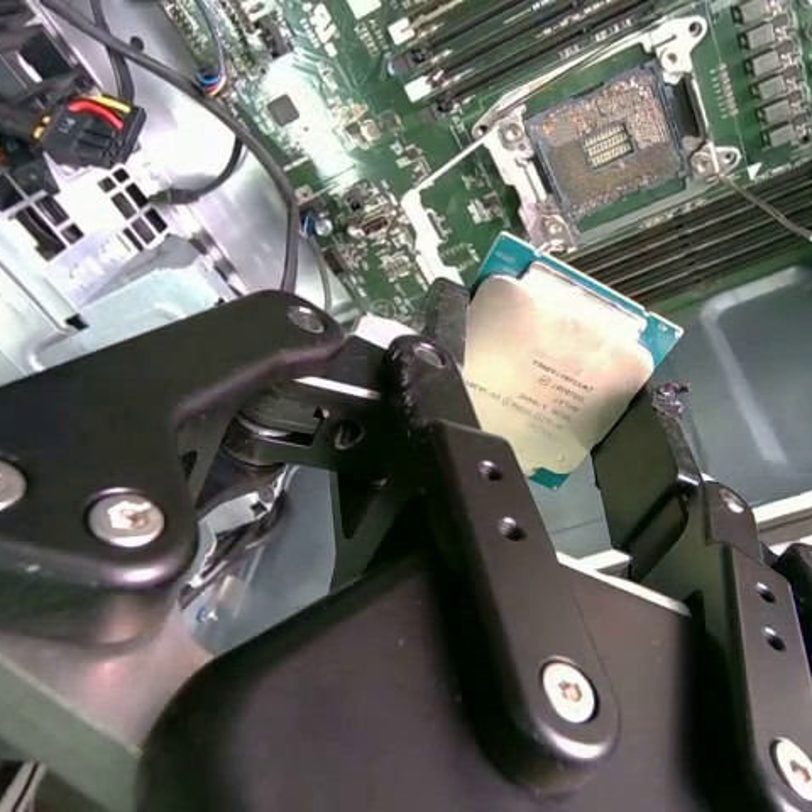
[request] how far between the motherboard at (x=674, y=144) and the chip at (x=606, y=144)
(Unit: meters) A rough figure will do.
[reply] 0.03 meters
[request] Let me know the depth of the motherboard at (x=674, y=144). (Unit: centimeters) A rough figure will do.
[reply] 29 centimeters
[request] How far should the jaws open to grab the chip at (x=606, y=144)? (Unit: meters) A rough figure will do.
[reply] 0.06 meters
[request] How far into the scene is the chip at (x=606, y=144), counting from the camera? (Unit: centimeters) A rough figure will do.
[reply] 29 centimeters
